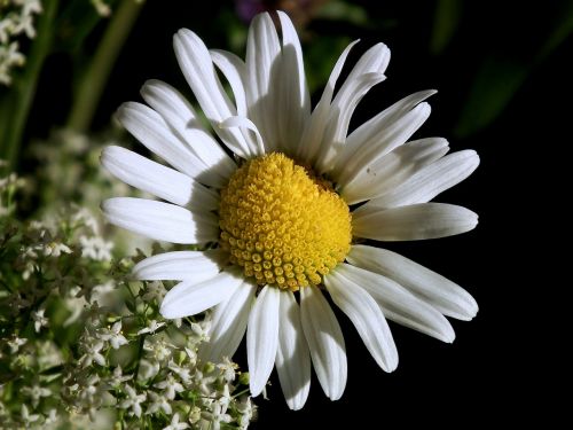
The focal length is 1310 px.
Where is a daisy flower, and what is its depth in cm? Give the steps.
Location: (291, 208)
Opposite edges: (174, 36), (439, 338)
Apparent size = √((439 - 174)² + (338 - 36)²) = 402 px
Physical size ≈ 4.8 cm
Distance from the camera = focal length × physical size / apparent size = 1310 × 4.8 / 402 = 15.6 cm
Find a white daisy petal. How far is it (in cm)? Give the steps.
Location: (291, 88)
Opposite edges: (284, 13), (293, 154)
Apparent size = √((293 - 284)² + (154 - 13)²) = 141 px
Physical size ≈ 1.7 cm
Distance from the camera = focal length × physical size / apparent size = 1310 × 1.7 / 141 = 15.8 cm
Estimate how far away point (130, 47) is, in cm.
23.5
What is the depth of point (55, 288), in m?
0.155
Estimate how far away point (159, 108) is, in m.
0.154
